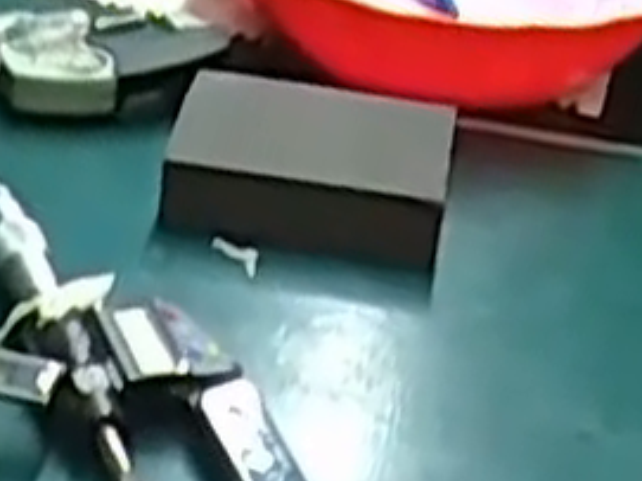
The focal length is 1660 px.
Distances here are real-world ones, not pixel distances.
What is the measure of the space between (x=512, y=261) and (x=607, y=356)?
0.188ft

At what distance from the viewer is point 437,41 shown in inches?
24.37

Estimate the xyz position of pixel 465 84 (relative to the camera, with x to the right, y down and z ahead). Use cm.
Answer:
(5.5, -5.9, 64.7)

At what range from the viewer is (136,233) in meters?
0.56

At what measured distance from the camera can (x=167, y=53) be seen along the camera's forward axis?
628 mm

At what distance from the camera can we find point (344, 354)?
513 mm

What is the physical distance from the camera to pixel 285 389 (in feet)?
1.63

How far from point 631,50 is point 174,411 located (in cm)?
27.5

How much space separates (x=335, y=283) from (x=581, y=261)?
89 millimetres

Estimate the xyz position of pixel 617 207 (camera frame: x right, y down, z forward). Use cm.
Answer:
(10.7, -1.2, 61.2)

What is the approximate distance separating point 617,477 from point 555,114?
21.2 cm

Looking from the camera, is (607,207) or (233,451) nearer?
(233,451)

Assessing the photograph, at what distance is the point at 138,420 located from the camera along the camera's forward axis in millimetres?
463

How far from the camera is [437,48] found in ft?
2.04

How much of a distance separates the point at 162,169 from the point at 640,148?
18.9cm

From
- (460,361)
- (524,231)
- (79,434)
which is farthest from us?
(524,231)

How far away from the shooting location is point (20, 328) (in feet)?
1.59

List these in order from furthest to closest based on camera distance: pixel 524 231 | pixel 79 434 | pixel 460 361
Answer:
pixel 524 231 > pixel 460 361 > pixel 79 434

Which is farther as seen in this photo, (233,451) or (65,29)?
(65,29)

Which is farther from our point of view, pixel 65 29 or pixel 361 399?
pixel 65 29

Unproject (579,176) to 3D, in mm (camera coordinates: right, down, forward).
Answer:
(98, -24, 639)

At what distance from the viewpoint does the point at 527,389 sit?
50.9 cm

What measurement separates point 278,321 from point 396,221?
0.211 ft
